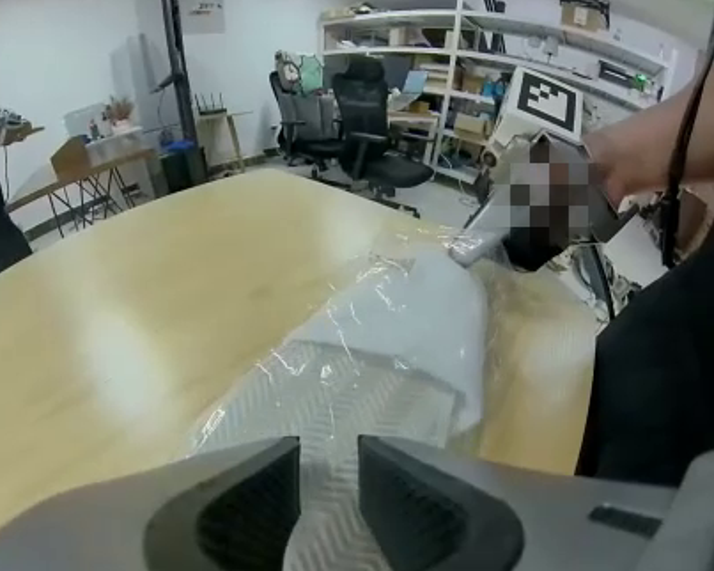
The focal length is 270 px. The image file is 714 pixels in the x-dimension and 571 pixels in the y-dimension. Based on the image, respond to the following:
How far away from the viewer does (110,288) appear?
21.1 centimetres

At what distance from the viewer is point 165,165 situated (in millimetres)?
1744

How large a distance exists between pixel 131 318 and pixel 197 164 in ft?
5.91

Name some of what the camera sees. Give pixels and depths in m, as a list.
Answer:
- ribbed white sole [387, 371]: 0.167 m

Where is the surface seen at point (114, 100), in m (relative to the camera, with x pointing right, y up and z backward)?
(-1.627, 1.360, -1.231)

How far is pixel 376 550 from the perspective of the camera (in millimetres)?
91

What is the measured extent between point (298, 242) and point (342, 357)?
172 mm

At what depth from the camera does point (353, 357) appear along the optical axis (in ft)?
0.57

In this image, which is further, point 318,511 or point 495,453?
point 495,453

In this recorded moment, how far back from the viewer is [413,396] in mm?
156

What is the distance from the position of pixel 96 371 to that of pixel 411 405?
0.757 ft

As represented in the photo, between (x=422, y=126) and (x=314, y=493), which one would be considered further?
(x=422, y=126)

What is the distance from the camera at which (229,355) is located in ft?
0.57

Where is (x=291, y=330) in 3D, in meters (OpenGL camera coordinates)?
(-0.049, -0.034, -0.194)

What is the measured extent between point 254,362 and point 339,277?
4.67 inches

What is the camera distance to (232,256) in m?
0.27

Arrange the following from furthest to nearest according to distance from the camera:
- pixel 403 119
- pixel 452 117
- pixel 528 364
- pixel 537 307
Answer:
pixel 452 117 > pixel 403 119 > pixel 537 307 > pixel 528 364

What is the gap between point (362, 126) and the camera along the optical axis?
1764 millimetres
